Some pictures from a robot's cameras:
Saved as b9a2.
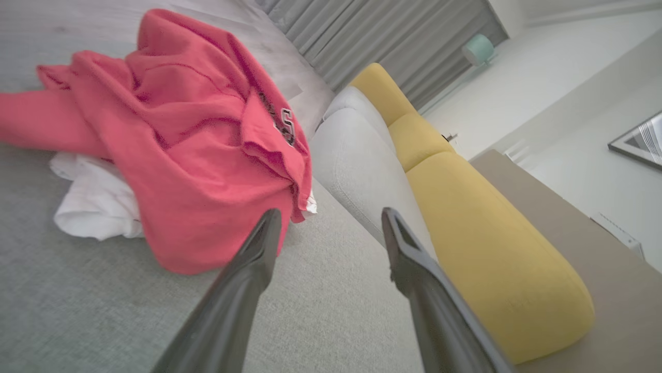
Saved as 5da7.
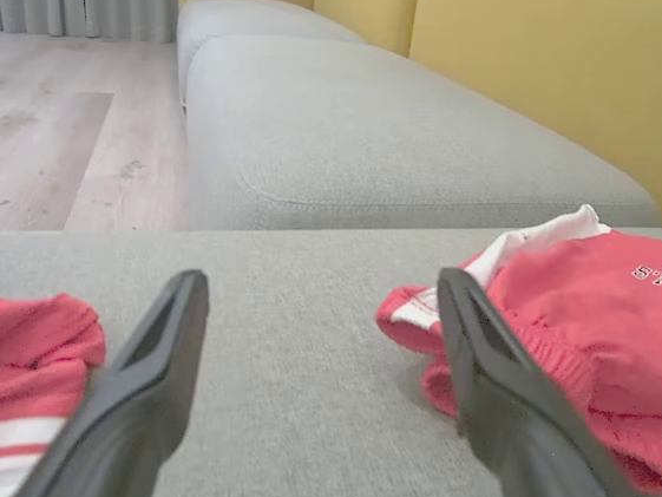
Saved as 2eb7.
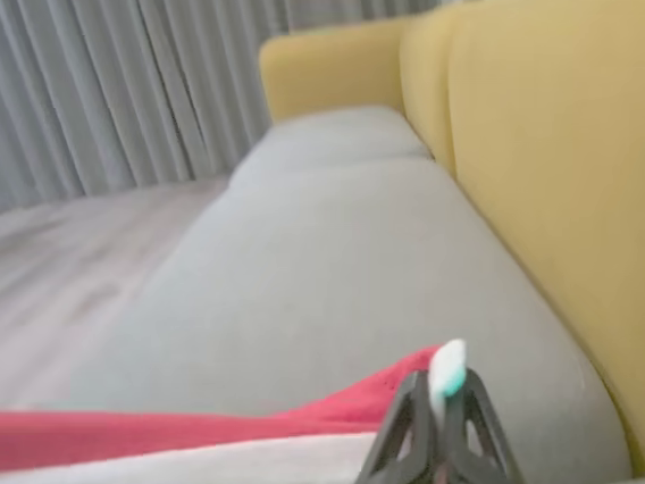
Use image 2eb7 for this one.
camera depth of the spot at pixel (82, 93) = 352 cm
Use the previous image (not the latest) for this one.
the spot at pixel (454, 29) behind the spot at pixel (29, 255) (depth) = 101 cm
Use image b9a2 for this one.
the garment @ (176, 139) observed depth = 15 cm
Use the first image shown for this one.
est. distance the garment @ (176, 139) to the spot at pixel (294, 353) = 18 cm
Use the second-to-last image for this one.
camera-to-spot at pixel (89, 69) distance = 252 cm
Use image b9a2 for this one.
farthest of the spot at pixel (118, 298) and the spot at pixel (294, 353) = The spot at pixel (294, 353)
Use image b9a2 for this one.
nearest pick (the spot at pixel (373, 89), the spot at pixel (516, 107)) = The spot at pixel (516, 107)
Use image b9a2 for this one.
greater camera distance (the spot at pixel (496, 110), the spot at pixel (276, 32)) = The spot at pixel (276, 32)
